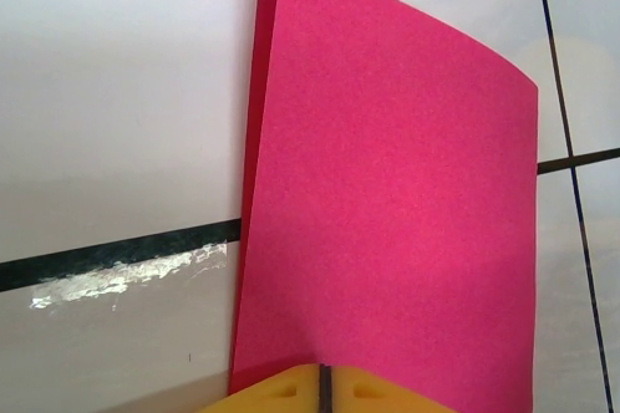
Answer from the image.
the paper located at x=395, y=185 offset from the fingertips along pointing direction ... 4 cm
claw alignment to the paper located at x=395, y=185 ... 2 cm right; 3 cm up
